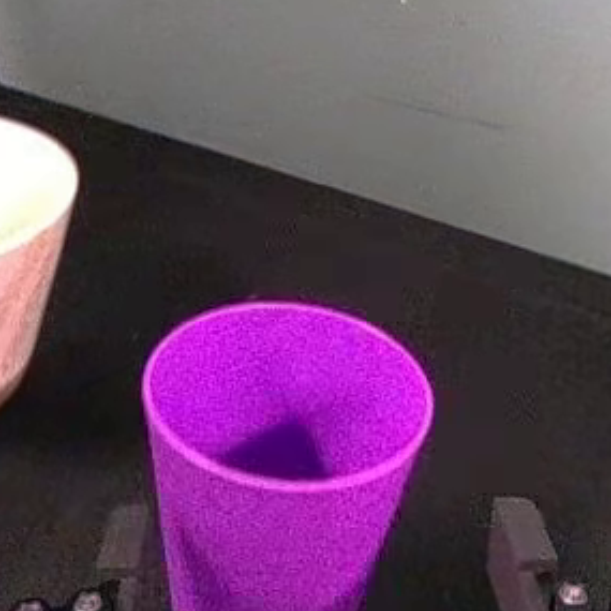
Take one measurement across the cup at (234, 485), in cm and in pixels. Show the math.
Actual span ~ 5.4 cm
Edges: (152, 454), (382, 543)
Apparent span = sqrt((382 - 152)**2 + (543 - 454)**2) = 247 px
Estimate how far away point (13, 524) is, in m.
0.26
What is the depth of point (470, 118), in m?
0.73
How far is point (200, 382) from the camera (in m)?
0.21
